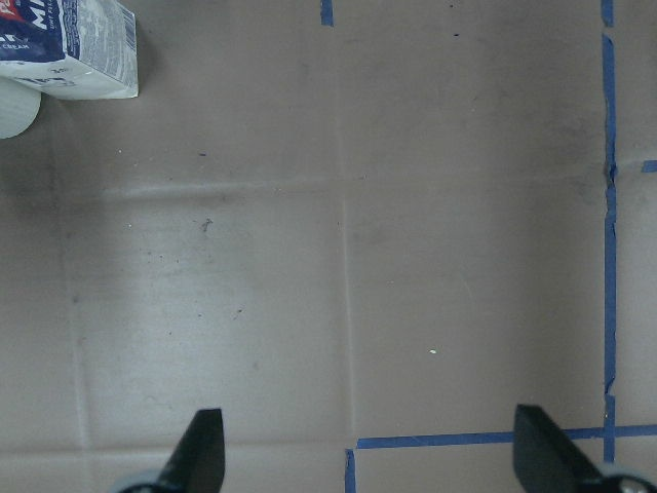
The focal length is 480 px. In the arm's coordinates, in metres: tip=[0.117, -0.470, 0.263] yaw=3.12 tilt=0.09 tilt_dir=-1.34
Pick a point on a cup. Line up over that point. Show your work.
Cup: at (13, 112)
Spot straight below the gripper: (352, 303)
Gap right in the image ≈ -0.277 m
Gap up in the image ≈ 0.168 m
Image right, in the arm's axes = (cos(yaw), sin(yaw)) = (cos(3.12), sin(3.12)) = (-1.000, 0.022)
Image up, in the arm's axes = (-sin(yaw), cos(yaw)) = (-0.022, -1.000)
Move = gap right × image right + gap up × image up = -0.277 × (-1.000, 0.022) + 0.168 × (-0.022, -1.000) = (0.273, -0.174) m
Goal = tip + move = (0.117, -0.470) + (0.273, -0.174) = (0.390, -0.644) m
Distance to move = √(0.273² + (-0.174)²) = 0.324 m
Lined up before the move (within 0.02 m)? 0.324 ≥ 0.02, so no
